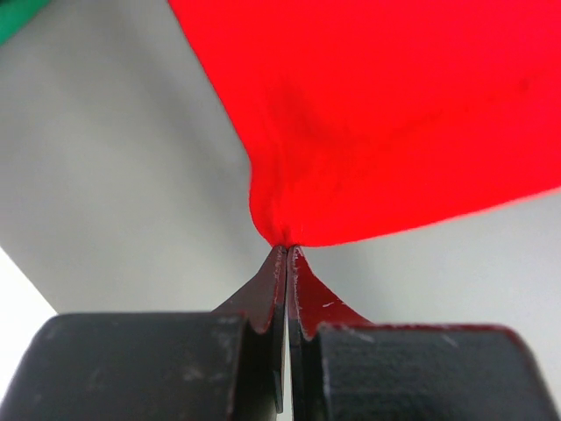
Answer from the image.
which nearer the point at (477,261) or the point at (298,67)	the point at (298,67)
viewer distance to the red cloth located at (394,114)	18.0 centimetres
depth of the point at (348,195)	18.8 centimetres
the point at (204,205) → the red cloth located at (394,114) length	12.9 centimetres
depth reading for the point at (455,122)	17.7 centimetres
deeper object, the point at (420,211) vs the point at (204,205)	the point at (204,205)
